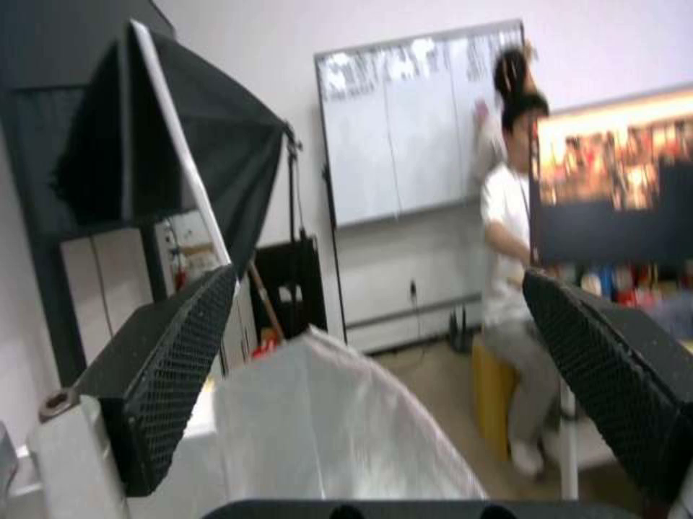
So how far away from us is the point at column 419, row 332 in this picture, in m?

Estimated at 2.967 metres.

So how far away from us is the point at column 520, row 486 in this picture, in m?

Estimated at 1.561 metres.

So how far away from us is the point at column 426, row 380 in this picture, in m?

Estimated at 2.476 metres.

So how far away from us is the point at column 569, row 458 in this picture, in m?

Estimated at 1.165 metres.

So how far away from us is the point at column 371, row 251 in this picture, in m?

Estimated at 2.842 metres.

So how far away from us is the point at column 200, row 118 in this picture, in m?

Estimated at 1.089 metres.

